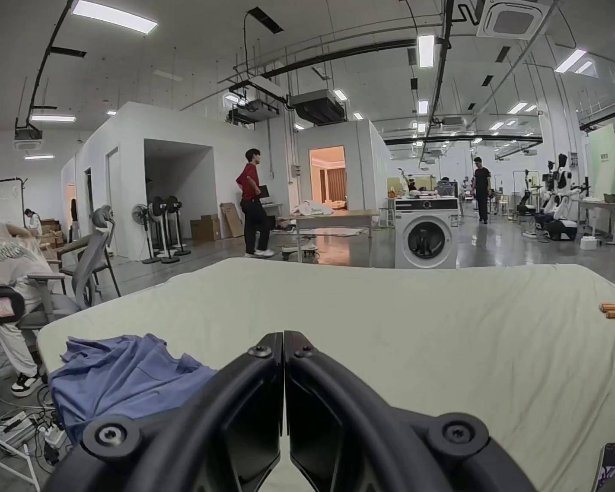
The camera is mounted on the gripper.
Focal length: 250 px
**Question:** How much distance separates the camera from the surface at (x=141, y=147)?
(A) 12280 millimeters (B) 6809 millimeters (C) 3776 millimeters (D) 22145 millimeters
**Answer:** C

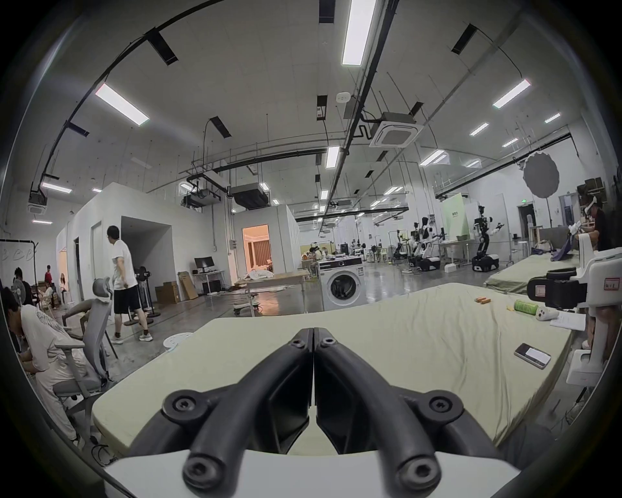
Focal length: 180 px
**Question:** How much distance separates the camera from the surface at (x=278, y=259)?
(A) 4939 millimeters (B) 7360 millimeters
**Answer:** B

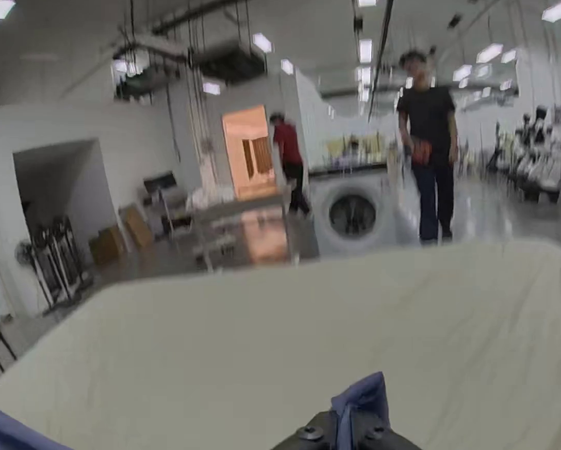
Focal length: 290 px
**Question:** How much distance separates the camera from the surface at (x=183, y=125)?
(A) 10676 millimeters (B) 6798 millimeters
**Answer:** B

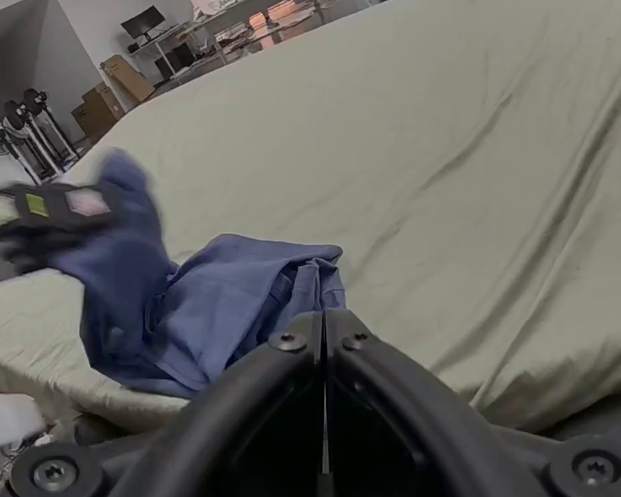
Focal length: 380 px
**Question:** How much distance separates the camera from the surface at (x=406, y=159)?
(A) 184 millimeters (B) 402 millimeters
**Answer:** B

